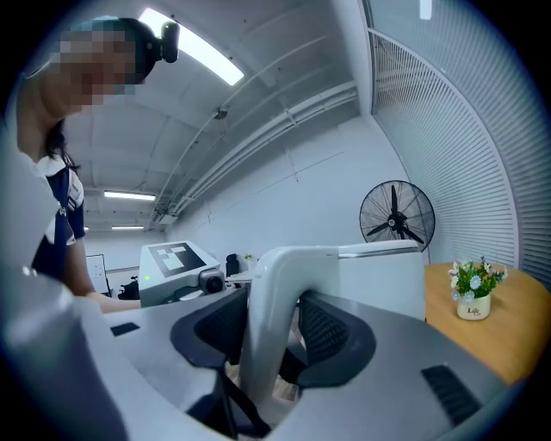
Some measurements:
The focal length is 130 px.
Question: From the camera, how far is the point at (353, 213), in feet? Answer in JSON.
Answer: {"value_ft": 5.1}

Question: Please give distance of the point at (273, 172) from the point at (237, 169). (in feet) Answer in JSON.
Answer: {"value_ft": 2.9}

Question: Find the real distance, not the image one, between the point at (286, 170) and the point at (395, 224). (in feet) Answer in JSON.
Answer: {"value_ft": 5.4}

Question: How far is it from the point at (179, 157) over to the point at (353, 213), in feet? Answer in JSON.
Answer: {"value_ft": 11.7}

